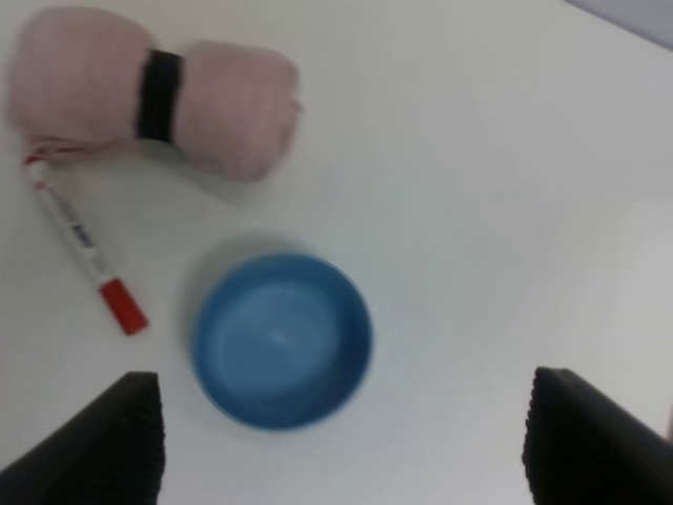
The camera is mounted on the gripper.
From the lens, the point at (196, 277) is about 446 mm away.
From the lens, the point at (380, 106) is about 502 mm away.
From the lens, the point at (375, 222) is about 478 mm away.
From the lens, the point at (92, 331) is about 426 mm away.
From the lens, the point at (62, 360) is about 420 mm away.
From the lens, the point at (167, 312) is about 437 mm away.
